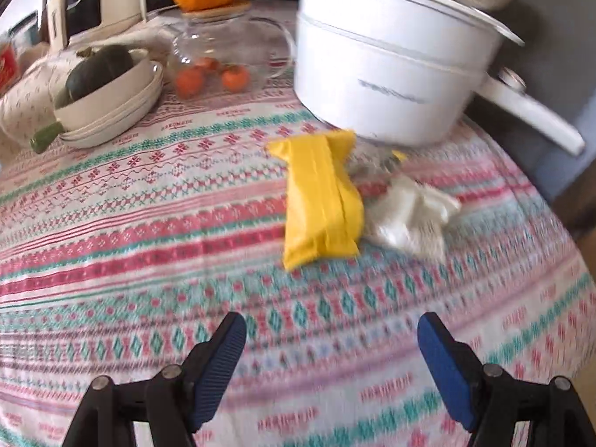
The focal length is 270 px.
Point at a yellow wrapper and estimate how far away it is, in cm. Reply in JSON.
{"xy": [324, 205], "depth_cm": 18.3}
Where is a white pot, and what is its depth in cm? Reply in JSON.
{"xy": [392, 60], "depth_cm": 18.1}
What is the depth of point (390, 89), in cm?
20.7
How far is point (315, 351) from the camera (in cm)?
17.0
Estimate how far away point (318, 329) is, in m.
0.177
